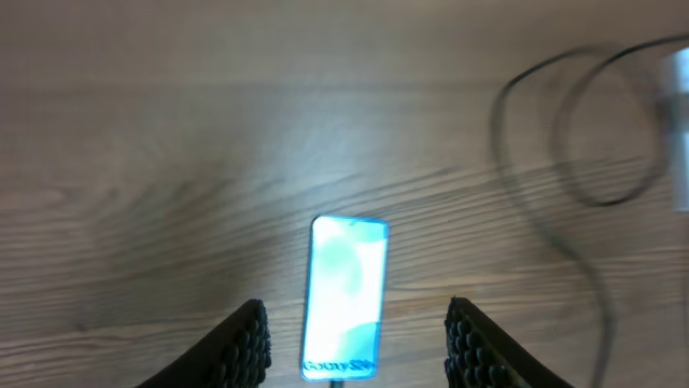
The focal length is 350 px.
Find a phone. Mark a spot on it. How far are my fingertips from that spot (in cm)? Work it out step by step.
Where the fingertips would meet: at (341, 318), depth ≈ 9.5 cm
Phone: at (348, 238), depth ≈ 34.4 cm
Forward = object depth - fingertip depth = 34.4 - 9.5 = 24.9 cm
Right of the fingertips ≈ 0.4 cm
Down from the fingertips ≈ 0.9 cm
Distance = √(forward² + right² + down²) = √(24.9² + 0.4² + 0.9²) = 24.9 cm
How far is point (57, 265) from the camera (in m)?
0.29
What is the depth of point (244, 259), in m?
0.33
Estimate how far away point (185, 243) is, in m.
0.32
